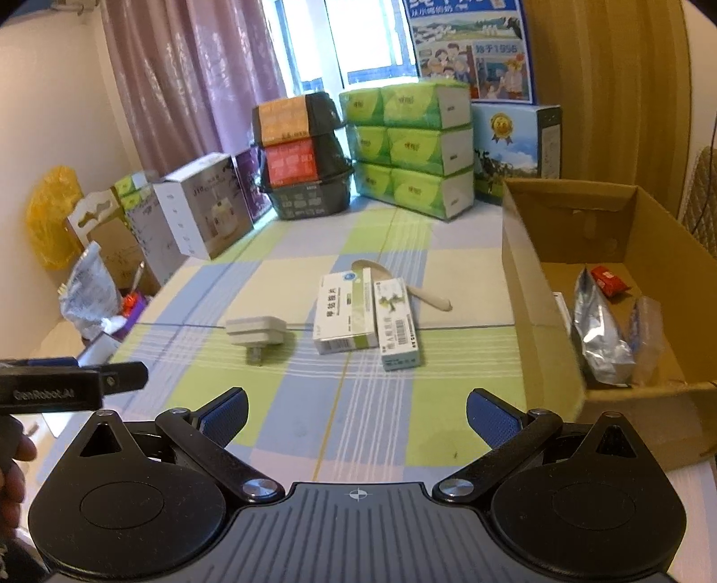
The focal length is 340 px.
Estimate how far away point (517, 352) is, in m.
0.329
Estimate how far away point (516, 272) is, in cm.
33.3
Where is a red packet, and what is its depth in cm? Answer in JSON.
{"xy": [608, 282], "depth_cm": 34.1}
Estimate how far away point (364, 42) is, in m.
1.307
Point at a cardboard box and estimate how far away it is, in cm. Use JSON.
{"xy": [202, 201], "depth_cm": 57.3}
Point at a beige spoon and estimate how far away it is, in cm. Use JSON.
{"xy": [379, 274], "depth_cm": 45.5}
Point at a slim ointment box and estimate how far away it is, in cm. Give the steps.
Position in the image: (397, 331)
Endpoints: (378, 327), (413, 321)
Span in the image = √((413 − 378)² + (327 − 321)²) = 36 px
Physical span ≈ 3.9 cm
Depth = focal length × physical span / span in the image = 340 × 3.9 / 36 = 36.8 cm
